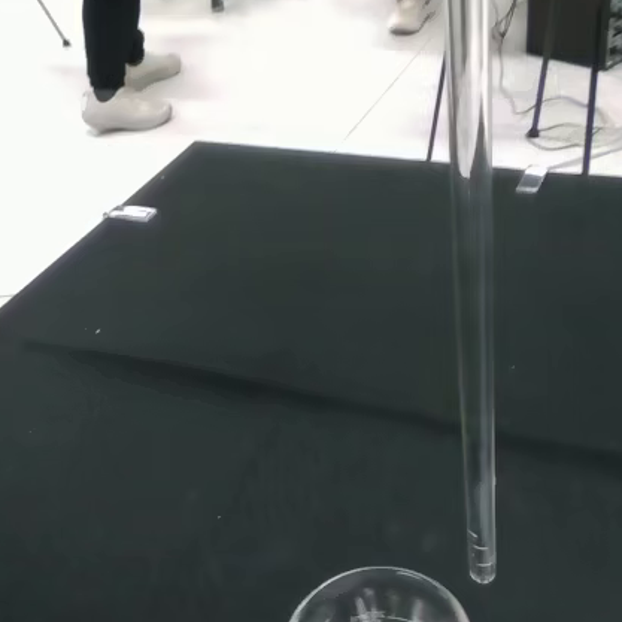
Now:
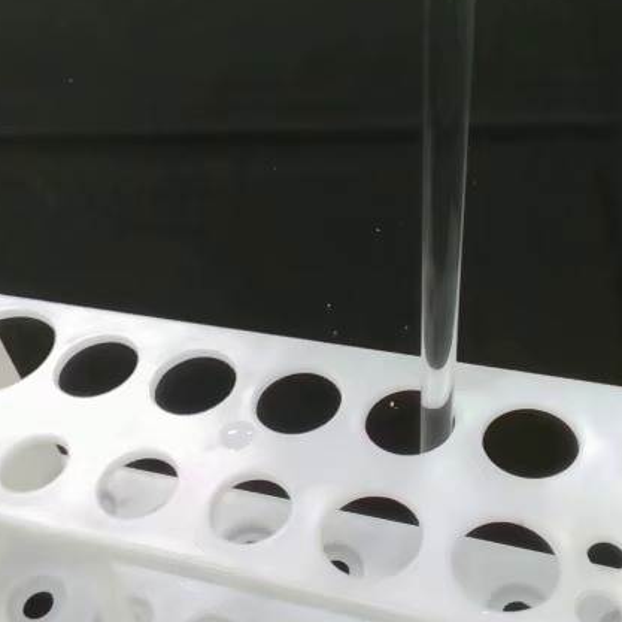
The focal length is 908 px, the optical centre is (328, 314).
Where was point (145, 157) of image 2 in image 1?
[603, 476]
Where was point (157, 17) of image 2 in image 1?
[586, 309]
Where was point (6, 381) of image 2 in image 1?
out of view
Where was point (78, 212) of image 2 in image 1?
[548, 528]
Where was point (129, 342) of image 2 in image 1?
out of view
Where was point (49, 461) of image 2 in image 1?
out of view
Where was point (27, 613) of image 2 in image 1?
out of view
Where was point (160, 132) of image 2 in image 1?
[613, 448]
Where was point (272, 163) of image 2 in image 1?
out of view
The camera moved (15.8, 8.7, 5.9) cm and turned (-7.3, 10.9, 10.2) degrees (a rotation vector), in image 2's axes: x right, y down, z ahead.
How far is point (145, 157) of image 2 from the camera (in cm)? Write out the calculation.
In image 1: (603, 476)
Lens distortion: small
Corrected for the turn = (603, 476) rotated by (7.3, -10.9, -10.2) degrees = (434, 321)
Shift in x = 434 - 145 = 289 px
Pixels from centre = 434 - 328 = 106 px
Depth = (focal length × move right - pixels from centre × move ahead) / shift = (908 × 15.8 - 106 × 5.9) / 289 = (14346.4 - 625.4) / 289 = 13721 / 289 = 47.5 cm
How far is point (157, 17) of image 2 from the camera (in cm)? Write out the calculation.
In image 1: (586, 309)
Lens distortion: small
Corrected for the turn = (586, 309) rotated by (7.3, -10.9, -10.2) degrees = (394, 165)
Shift in x = 394 - 157 = 237 px
Pixels from centre = 394 - 328 = 66 px
Depth = (focal length × move right - pixels from centre × move ahead) / shift = (908 × 15.8 - 66 × 5.9) / 237 = (14346.4 - 389.4) / 237 = 13957 / 237 = 58.9 cm
